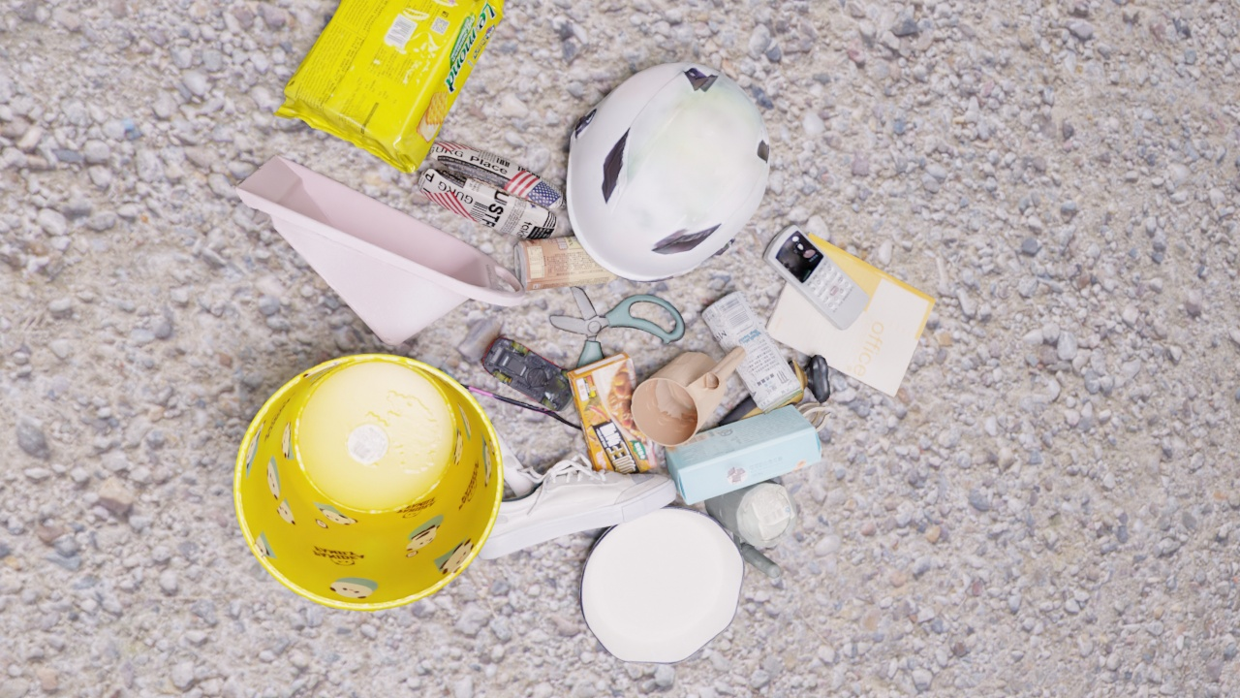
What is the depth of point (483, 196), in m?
0.972
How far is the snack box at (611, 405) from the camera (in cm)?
105.8
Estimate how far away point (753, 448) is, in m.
1.038
